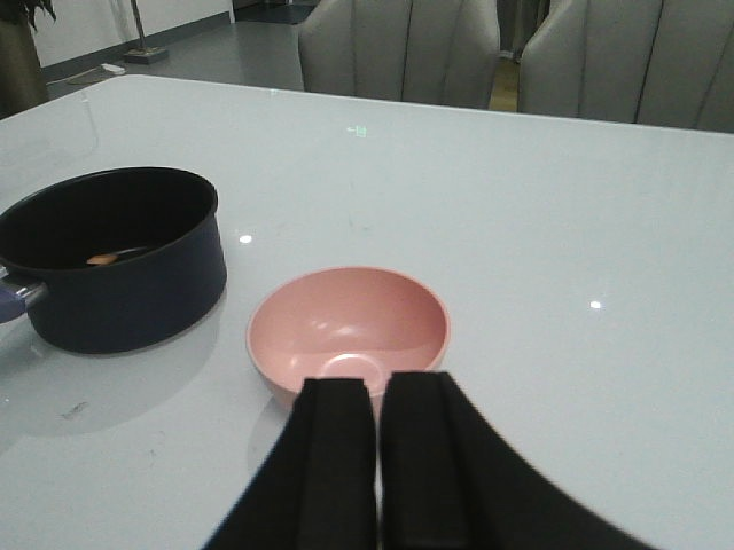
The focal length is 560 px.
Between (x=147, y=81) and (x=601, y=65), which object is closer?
(x=147, y=81)

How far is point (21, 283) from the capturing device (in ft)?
1.276

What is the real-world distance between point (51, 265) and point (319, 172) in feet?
1.095

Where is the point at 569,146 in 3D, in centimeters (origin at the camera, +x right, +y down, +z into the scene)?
(28.0, -15.7, 77.1)

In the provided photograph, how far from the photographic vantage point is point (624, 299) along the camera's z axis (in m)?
0.487

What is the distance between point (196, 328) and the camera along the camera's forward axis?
1.524 ft

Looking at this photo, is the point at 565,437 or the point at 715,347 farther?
the point at 715,347

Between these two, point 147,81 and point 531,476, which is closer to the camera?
point 531,476

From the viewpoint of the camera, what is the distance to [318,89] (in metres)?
1.414

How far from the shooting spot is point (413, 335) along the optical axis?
41.7cm

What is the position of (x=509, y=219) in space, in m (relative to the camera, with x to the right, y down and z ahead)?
(0.158, -0.046, 0.608)

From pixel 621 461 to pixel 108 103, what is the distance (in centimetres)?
93.7

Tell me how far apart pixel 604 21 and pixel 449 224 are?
814 mm

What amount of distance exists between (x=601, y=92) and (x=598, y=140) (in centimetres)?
48.6

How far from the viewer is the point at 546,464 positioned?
35.0 centimetres

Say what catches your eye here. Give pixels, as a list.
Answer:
- pot [114, 257]

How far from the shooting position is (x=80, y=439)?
1.227 feet

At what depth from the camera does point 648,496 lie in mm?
331
